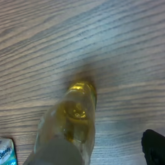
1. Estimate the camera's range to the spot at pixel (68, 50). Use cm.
21.8 cm
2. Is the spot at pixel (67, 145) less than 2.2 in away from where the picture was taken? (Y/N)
N
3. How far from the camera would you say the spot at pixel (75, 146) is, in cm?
8.5 cm
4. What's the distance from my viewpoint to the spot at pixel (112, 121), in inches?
9.0 in
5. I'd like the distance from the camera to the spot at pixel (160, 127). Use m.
0.223 m
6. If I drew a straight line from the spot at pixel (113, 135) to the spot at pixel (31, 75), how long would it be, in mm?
157 mm
